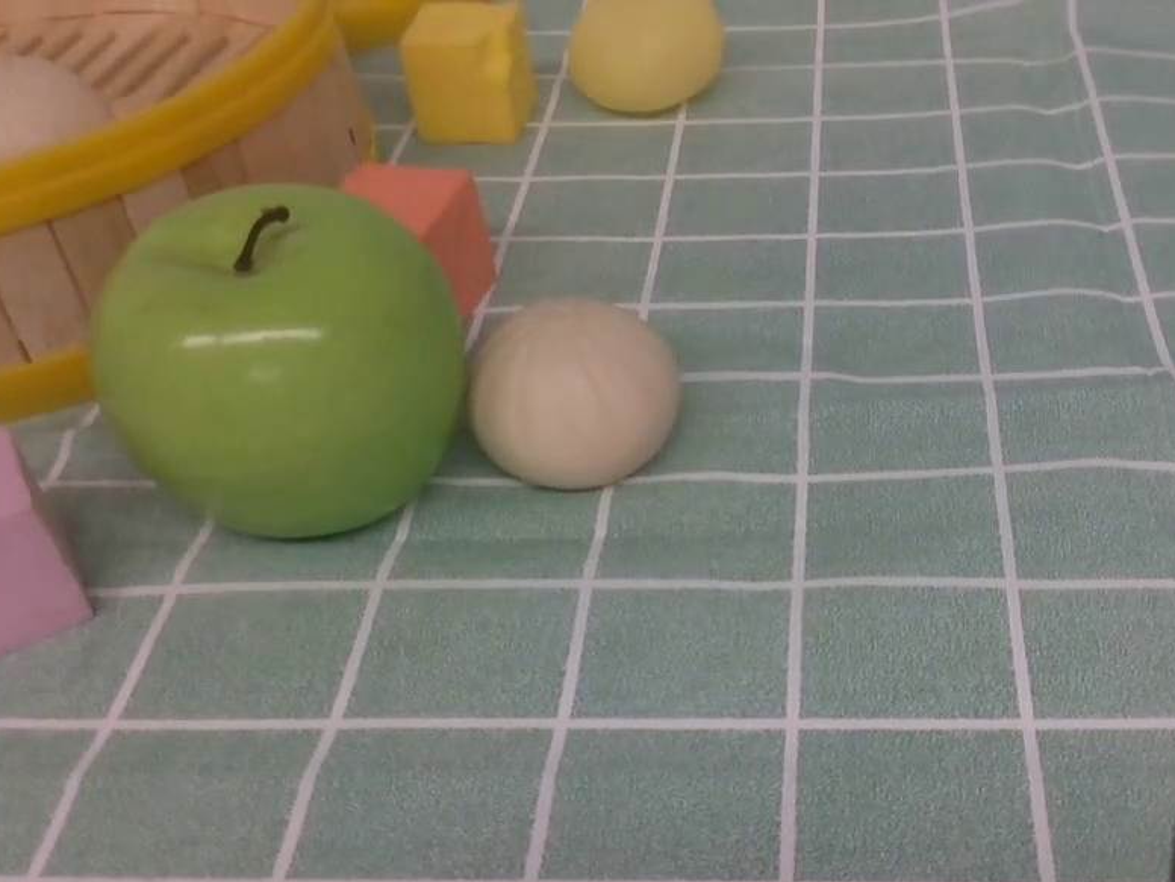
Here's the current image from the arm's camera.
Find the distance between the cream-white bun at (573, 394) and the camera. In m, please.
0.330 m
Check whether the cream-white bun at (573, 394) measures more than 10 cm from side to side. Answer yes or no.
no
